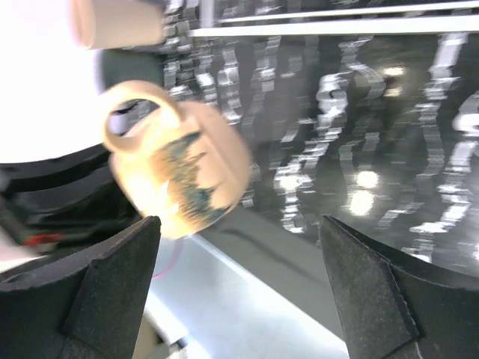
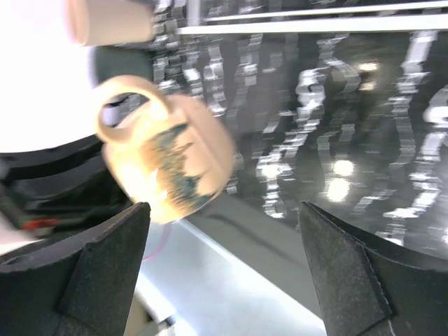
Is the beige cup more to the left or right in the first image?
left
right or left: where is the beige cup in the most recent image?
left
